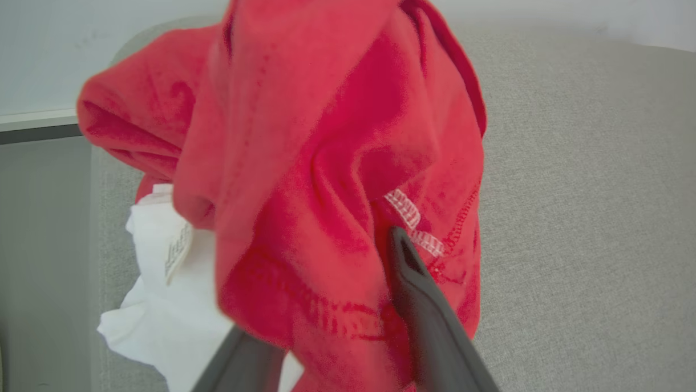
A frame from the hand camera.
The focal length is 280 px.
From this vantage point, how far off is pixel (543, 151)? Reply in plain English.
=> The depth is 28.6 centimetres.
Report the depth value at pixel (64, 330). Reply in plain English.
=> About 42.0 centimetres from the camera.
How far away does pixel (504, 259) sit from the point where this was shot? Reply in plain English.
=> Approximately 23.6 centimetres.
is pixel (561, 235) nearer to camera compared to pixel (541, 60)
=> yes
